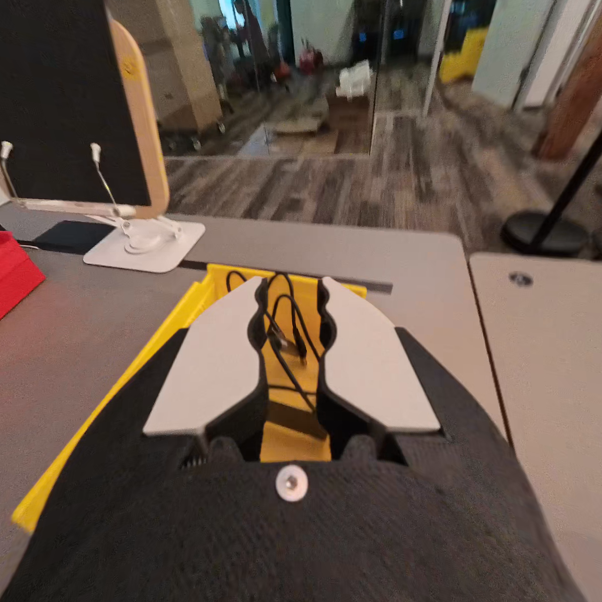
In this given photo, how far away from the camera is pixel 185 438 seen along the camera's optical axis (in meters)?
0.06

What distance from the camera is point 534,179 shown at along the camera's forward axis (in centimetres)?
199.3

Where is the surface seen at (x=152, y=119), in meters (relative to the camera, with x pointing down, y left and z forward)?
(-0.243, 0.198, 0.350)

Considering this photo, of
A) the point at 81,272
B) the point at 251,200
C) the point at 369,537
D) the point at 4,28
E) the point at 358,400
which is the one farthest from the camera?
the point at 251,200

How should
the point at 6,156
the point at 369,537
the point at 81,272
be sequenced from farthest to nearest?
the point at 81,272
the point at 6,156
the point at 369,537

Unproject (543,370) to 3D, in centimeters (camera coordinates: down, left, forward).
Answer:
(8.6, -30.4, 34.7)

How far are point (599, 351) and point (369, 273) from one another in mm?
315

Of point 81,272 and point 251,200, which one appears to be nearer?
point 81,272

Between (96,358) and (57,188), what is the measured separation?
11.16 inches

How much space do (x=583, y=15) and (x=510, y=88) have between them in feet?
2.13

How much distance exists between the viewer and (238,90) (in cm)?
477.5

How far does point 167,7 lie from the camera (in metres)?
2.26

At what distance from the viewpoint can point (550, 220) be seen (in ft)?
4.68

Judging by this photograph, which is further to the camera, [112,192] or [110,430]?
[112,192]

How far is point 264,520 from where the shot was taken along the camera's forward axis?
0.152 feet

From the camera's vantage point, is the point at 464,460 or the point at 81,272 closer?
the point at 464,460

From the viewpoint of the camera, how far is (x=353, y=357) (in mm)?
84

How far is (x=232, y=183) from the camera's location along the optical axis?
93.79 inches

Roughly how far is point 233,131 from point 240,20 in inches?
96.81

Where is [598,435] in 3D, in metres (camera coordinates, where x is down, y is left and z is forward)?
(0.141, -0.314, 0.295)

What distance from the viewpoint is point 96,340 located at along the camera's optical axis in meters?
0.42

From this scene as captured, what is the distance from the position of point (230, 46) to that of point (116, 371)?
5.82 meters

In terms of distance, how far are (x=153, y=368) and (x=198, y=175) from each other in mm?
2967
